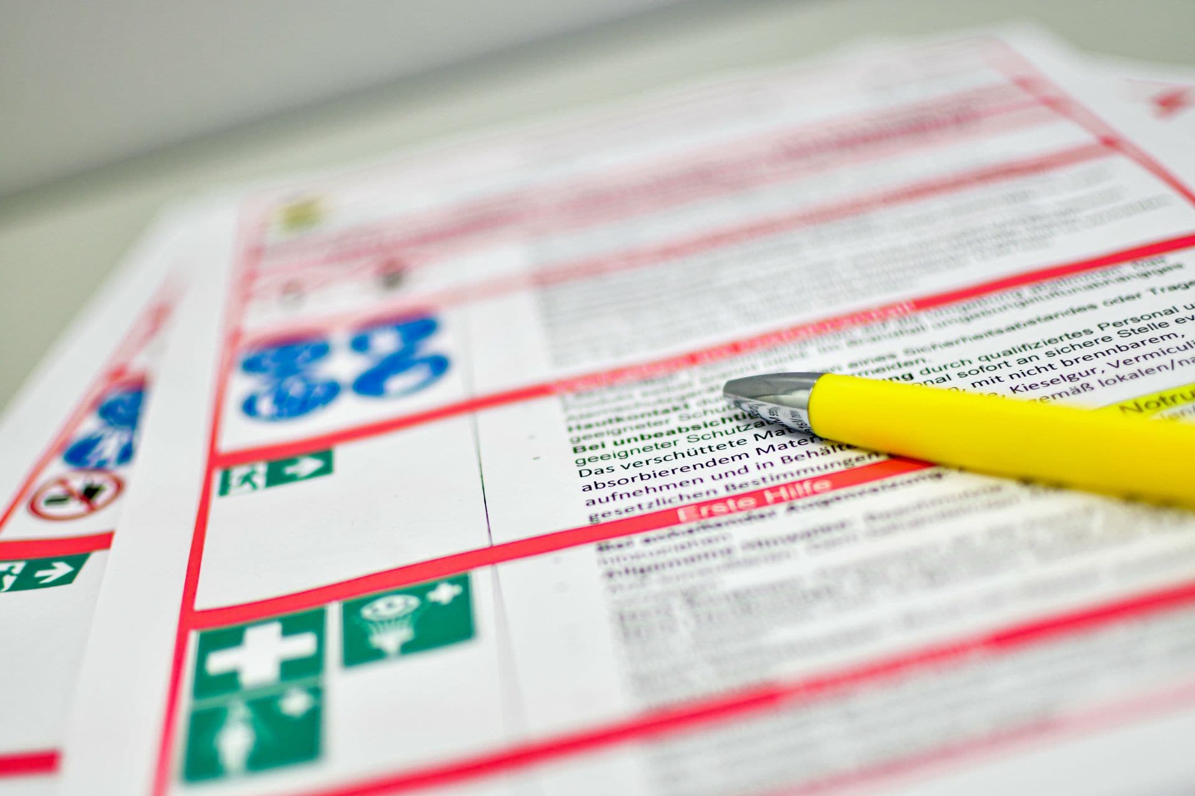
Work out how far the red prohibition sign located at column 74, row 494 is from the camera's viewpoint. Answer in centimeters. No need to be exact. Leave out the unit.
23

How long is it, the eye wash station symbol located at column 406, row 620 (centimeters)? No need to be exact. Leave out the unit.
2

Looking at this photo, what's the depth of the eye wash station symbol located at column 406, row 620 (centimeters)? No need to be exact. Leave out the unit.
19

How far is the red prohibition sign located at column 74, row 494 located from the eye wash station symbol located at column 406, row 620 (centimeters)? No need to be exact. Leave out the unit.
8

